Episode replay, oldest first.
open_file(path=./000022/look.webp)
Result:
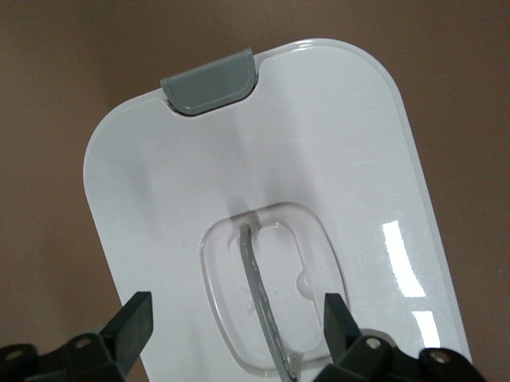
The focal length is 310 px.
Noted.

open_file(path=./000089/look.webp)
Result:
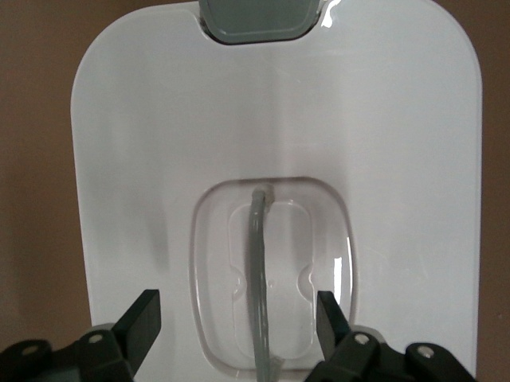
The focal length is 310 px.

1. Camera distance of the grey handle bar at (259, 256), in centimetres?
18.1
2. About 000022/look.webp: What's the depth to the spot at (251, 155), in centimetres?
21.0
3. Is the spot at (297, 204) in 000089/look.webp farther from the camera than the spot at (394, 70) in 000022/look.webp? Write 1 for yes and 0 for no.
0
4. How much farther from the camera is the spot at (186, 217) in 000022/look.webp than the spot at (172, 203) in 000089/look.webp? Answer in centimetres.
3.9
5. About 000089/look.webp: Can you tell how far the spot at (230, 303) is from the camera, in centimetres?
18.6
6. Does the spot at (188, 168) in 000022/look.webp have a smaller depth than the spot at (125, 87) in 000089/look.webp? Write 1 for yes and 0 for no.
0
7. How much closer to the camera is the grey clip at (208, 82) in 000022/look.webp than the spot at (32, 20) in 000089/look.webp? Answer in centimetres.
10.6
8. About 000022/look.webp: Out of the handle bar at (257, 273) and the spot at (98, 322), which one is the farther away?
spot at (98, 322)
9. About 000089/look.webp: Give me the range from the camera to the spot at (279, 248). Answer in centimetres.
18.1
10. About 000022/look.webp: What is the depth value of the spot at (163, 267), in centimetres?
22.6
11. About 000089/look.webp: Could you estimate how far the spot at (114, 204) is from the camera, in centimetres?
18.4
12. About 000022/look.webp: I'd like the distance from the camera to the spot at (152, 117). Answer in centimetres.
21.3
